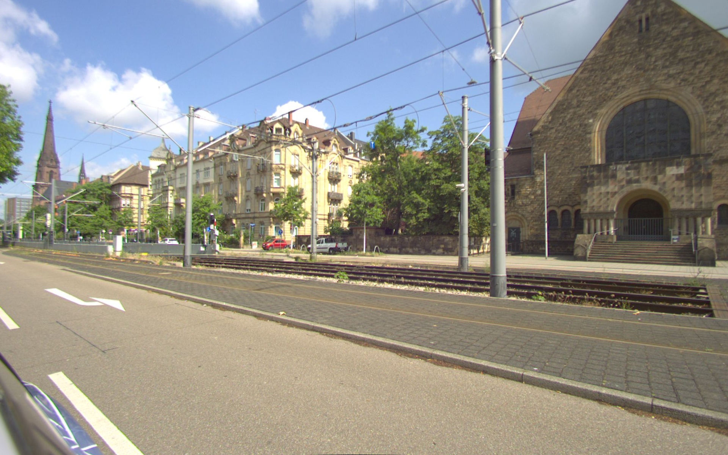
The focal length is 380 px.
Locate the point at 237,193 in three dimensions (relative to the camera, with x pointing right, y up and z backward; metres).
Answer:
(-20.82, 5.42, -64.90)

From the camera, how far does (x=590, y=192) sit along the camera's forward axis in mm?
27926

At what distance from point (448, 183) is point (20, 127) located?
55.7 metres

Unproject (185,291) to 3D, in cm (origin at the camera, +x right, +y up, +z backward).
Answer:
(-417, -153, -910)

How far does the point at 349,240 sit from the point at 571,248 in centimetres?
2030

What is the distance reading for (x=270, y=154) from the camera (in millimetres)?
58997

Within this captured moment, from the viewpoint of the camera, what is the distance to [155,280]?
12.1 m

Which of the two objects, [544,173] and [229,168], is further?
[229,168]

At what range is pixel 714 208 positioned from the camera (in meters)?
23.5

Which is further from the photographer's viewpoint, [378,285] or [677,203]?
[677,203]

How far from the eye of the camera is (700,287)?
10550 mm

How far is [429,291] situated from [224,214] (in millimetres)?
62916

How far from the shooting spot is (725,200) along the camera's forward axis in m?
25.8

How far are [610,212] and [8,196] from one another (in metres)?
51.7

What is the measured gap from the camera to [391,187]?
1663 inches

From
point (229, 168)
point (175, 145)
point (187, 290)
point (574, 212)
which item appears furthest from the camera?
point (229, 168)

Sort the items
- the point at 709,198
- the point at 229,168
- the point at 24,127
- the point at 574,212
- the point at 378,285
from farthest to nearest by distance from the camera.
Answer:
1. the point at 229,168
2. the point at 24,127
3. the point at 574,212
4. the point at 709,198
5. the point at 378,285

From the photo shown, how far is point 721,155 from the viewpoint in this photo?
2599cm

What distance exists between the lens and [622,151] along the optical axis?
30246 millimetres

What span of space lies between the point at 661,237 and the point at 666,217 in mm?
2504

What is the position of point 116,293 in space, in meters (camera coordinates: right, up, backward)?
(-6.08, -1.64, -9.53)

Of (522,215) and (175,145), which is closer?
(175,145)

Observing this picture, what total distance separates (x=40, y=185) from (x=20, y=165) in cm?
1385
